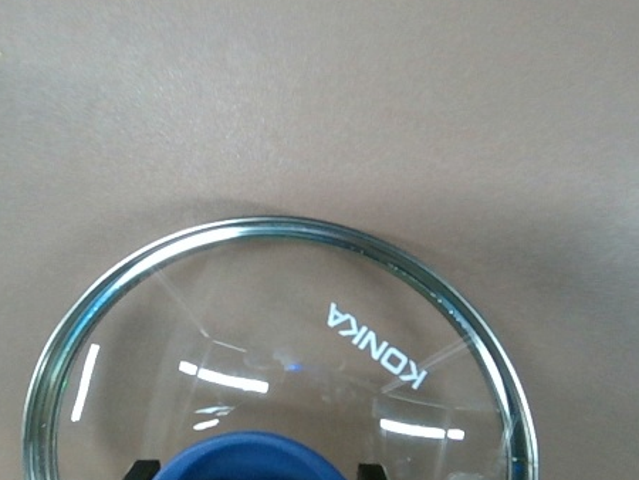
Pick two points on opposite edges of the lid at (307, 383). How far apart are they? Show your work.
Physical span ≈ 16.3 cm
Opposite edges: (37, 366), (523, 398)
Apparent span = √((523 - 37)² + (398 - 366)²) = 487 px
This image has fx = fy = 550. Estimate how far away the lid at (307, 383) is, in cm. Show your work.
Depth = focal length · physical span / apparent span = 550 · 16.3 / 487 = 18.4 cm
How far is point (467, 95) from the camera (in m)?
0.195
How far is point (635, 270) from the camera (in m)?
0.204
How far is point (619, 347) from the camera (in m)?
0.210
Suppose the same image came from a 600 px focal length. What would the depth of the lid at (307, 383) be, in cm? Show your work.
Depth = focal length · physical span / apparent span = 600 · 16.3 / 487 = 20.1 cm
